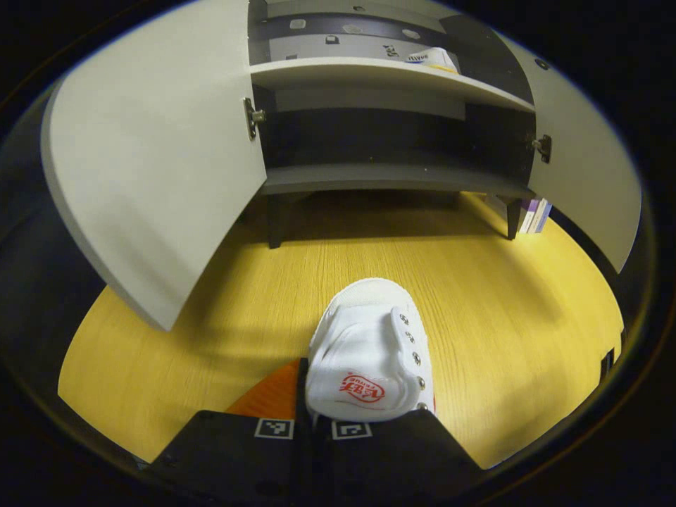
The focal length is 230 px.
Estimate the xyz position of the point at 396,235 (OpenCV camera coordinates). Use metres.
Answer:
(0.098, -0.033, 0.362)

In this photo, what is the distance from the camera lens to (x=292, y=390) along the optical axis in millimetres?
95

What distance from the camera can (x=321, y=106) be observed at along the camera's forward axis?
0.425 meters

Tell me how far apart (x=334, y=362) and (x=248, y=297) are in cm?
18.7

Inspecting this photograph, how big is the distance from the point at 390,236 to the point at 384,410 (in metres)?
0.310

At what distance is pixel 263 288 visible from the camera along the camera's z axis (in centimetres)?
27.2

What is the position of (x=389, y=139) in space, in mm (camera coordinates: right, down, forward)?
(134, -312, 472)

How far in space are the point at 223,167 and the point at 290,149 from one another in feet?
1.094

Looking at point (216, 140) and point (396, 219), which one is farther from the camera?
point (396, 219)

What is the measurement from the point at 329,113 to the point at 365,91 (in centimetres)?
11.2

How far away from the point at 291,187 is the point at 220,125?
0.128 metres

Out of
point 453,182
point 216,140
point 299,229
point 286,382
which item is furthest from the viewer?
point 299,229

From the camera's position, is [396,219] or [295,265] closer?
[295,265]

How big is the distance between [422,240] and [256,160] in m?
0.281

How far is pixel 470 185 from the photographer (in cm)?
26.7

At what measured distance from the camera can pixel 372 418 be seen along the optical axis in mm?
72

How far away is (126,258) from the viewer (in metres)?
0.066

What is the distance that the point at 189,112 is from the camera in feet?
0.317

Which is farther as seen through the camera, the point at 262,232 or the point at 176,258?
the point at 262,232

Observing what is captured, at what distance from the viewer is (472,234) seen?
1.210 feet

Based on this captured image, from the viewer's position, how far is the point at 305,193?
1.002 feet

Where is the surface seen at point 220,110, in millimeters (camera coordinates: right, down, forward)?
(-96, -141, 136)

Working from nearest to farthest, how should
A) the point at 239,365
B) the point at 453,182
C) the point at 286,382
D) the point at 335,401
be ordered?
the point at 335,401 → the point at 286,382 → the point at 239,365 → the point at 453,182
